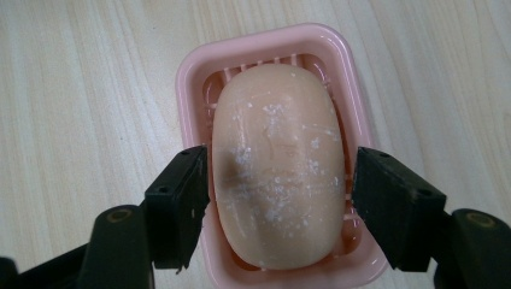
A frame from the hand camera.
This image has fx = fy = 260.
Operator: The peach-coloured oval soap bar: how long? Roughly is fine. Tell me briefly.
Robot: I'd say 87 mm.
Operator: Would the peach-coloured oval soap bar go between two walls 100 mm apart? Yes or no?
Robot: yes
